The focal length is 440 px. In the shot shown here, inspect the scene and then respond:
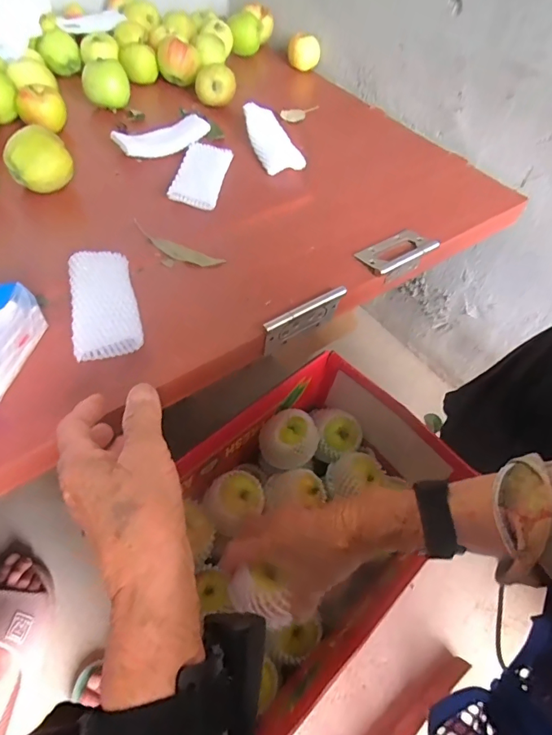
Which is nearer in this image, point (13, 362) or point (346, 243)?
point (13, 362)

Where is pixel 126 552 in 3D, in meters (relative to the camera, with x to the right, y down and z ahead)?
(-0.069, 0.086, 0.206)

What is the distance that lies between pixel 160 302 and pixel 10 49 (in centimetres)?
51.4

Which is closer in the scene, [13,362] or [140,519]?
[140,519]

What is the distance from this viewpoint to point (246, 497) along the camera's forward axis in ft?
1.835

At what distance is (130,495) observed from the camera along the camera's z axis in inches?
8.57

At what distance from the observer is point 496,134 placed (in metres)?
0.613

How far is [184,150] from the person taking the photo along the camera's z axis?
579mm

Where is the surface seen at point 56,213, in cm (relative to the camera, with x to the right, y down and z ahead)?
(-26.4, -18.5, 53.3)

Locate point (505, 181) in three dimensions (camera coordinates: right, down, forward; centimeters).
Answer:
(32.3, -26.3, 62.6)

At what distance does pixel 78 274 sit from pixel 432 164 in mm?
496

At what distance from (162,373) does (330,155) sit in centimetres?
37.8

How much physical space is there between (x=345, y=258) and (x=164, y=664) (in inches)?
16.85

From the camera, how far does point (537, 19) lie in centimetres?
48.3

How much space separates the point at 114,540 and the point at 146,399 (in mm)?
86

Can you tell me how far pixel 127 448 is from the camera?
0.240 m

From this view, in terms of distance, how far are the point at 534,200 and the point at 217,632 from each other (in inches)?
25.85

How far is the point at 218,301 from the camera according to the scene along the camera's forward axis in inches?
17.47

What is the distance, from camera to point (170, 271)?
1.506 feet

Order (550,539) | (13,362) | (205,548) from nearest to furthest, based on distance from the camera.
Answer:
(550,539) < (13,362) < (205,548)

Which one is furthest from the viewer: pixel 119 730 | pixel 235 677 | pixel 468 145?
pixel 468 145

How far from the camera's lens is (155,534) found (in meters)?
0.210

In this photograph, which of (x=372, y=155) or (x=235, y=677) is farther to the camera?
(x=372, y=155)
